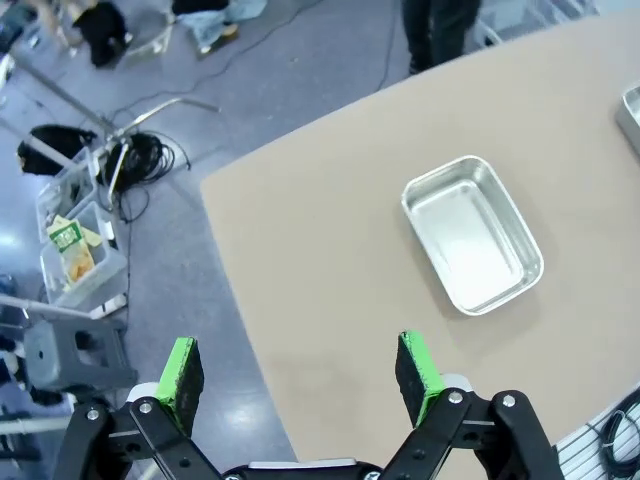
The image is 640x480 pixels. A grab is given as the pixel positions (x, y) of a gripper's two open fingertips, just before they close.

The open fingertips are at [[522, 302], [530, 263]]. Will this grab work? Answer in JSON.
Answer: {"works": false, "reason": "finger_hits_object"}

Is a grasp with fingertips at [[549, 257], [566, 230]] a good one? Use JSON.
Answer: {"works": false, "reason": "misses"}

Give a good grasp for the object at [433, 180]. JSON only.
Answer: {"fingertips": [[486, 216], [511, 192]]}

